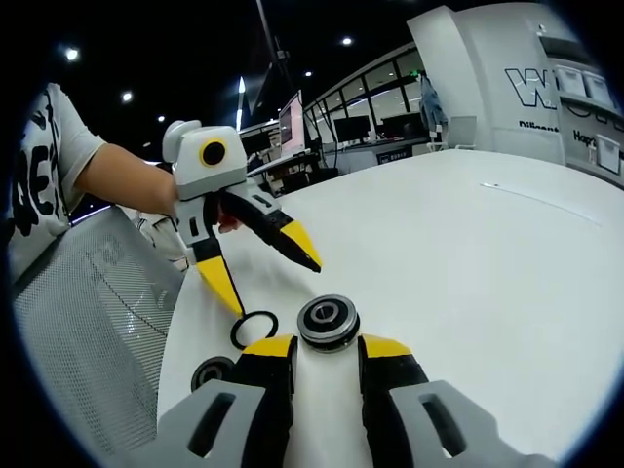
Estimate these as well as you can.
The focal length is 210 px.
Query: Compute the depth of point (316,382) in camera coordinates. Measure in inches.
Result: 4.2 in.
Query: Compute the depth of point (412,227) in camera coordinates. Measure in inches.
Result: 9.9 in.
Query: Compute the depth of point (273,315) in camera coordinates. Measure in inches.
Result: 6.8 in.
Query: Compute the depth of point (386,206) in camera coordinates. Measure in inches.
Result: 13.4 in.
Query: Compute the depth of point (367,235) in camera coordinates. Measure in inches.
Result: 10.5 in.
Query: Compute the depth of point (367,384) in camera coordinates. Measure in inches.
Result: 2.6 in.
